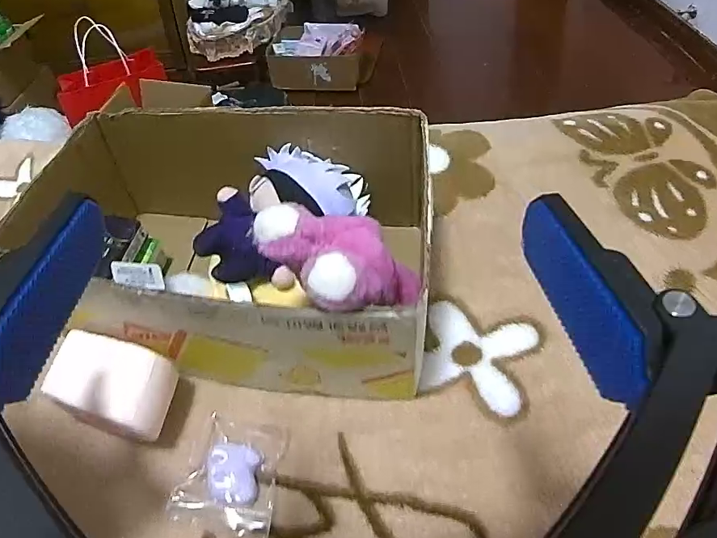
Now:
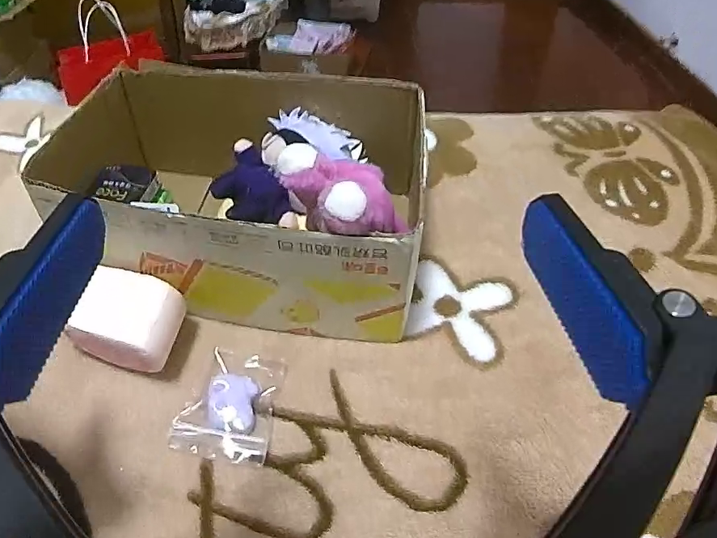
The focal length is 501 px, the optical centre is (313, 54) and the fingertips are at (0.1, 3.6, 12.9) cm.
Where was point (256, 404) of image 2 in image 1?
[258, 473]
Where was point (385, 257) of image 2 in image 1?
[384, 329]
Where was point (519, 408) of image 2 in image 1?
[545, 467]
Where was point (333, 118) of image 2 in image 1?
[328, 152]
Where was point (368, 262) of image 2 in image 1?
[366, 334]
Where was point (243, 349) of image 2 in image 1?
[243, 413]
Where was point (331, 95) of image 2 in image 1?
[324, 127]
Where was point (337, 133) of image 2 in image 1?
[333, 169]
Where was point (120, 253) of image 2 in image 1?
[101, 319]
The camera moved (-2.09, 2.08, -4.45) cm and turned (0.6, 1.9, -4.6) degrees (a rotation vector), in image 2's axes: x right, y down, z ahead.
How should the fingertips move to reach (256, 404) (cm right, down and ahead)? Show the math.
In image 1: (258, 473)
Lens distortion: too large to triangulate
Depth ≈ 24.2 cm
Right of the camera ≈ -3.4 cm
Down from the camera ≈ 20.7 cm
Offset = (right, down, depth) - fingertips = (-3.4, 20.7, 24.2) - (0.1, 3.6, 12.9) = (-3.5, 17.1, 11.3) cm
Is that point where the fingertips would close? no
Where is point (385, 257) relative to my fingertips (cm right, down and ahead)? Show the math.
In image 1: (384, 329)
Lens distortion: too large to triangulate
Depth ≈ 23.6 cm
Right of the camera ≈ 3.6 cm
Down from the camera ≈ 10.2 cm
Offset = (right, down, depth) - fingertips = (3.6, 10.2, 23.6) - (0.1, 3.6, 12.9) = (3.5, 6.6, 10.7) cm
Is that point where the fingertips would close? no
